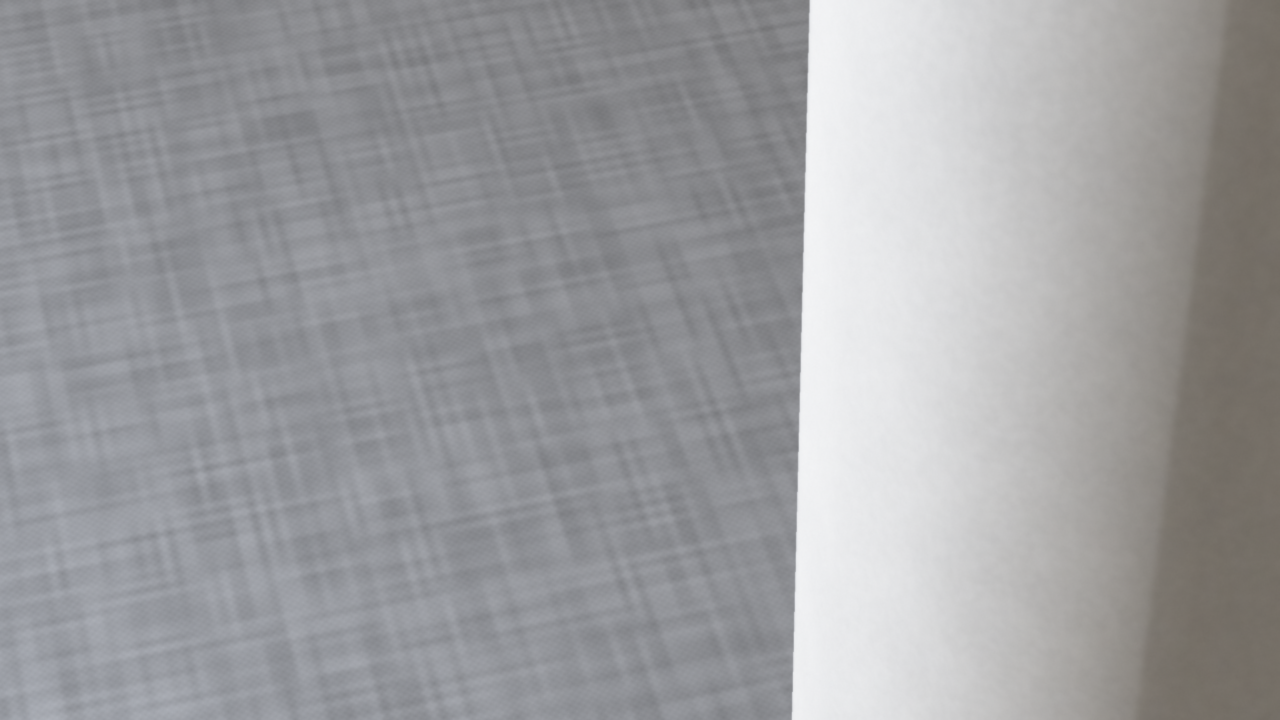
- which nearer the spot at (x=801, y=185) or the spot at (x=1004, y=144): spot at (x=1004, y=144)
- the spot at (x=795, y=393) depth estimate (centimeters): 110
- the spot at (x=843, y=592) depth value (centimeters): 29
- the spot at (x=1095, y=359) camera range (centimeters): 25
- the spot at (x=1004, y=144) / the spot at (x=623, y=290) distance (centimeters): 89
